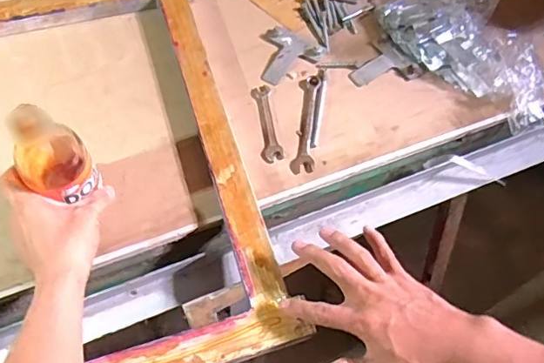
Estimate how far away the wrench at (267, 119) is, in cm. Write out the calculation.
Opposite edges: (258, 86), (273, 162)
True size across the line of sight ≈ 9.7 cm
Size in the image = sqrt((273 - 258)^2 + (162 - 86)^2) = 77 px
Focal length ≈ 500 px
Distance from the camera = focal length * true size / size in the image = 500 * 9.7 / 77 = 63.0 cm
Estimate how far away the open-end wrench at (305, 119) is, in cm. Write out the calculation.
Opposite edges: (313, 75), (306, 172)
True size across the line of sight ≈ 12.3 cm
Size in the image = sqrt((313 - 306)^2 + (172 - 75)^2) = 97 px
Distance from the camera = focal length * true size / size in the image = 500 * 12.3 / 97 = 63.4 cm
